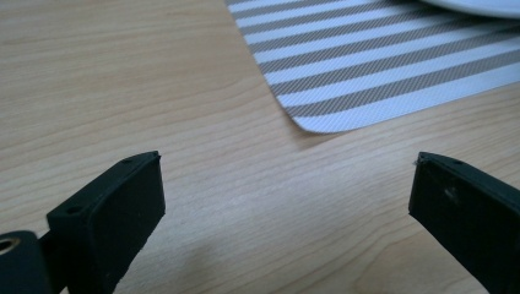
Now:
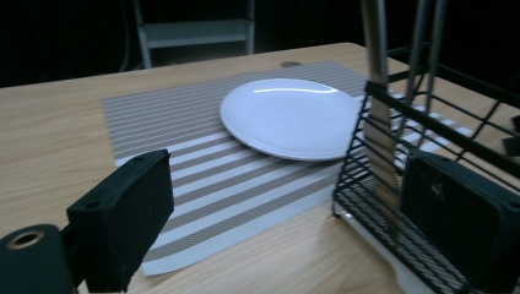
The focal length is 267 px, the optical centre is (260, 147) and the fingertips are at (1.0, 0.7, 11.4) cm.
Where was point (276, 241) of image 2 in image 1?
[467, 117]
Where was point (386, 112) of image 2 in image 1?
out of view
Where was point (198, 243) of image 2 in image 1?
[364, 104]
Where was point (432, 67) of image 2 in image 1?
out of view
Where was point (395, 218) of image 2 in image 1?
out of view
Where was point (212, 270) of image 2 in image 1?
[384, 139]
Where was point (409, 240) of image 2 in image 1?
out of view
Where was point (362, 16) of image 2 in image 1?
out of view
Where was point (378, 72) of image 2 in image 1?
out of view
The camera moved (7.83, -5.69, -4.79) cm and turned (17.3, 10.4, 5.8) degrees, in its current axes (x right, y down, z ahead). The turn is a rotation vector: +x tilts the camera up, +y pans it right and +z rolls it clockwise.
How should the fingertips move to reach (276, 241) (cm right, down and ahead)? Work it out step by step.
Same point in image 1: (467, 117)
Lens distortion: small
Corrected for the turn = (467, 117) rotated by (-17.3, -10.4, -5.8) degrees = (399, 181)
Parallax in x = 399 - 276 = 123 px
Pixels from centre = 399 - 260 = 139 px
Depth = (focal length · move right - pixels from centre · move ahead) / parallax = (267 · 7.83 - 139 · (-4.79)) / 123 = (2090.61 - (-665.81)) / 123 = 2756.42 / 123 = 22.4 cm
Right of the camera = (x - centre x) · depth / focal length = (276 - 260) · 22.4 / 267 = 1.3 cm
Down from the camera = (y - centre y) · depth / focal length = (241 - 147) · 22.4 / 267 = 7.9 cm
From the fingertips = (right, down, depth) - fingertips = (1.3, 7.9, 22.4) - (1.0, 0.7, 11.4) = (0.3, 7.2, 11.0) cm
Would closing now pinch that exact spot? no
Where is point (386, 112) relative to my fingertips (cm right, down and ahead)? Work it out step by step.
Same point in image 1: out of view, so can't triangulate
Depth by eye ≈ 16.6 cm
Right of the camera = (x - centre x) · depth / focal length = (386 - 260) · 16.6 / 267 = 7.8 cm
Down from the camera = (y - centre y) · depth / focal length = (112 - 147) · 16.6 / 267 = -2.2 cm
From the fingertips = (right, down, depth) - fingertips = (7.8, -2.2, 16.6) - (1.0, 0.7, 11.4) = (6.8, -2.9, 5.2) cm
Would closing now pinch that exact spot? no
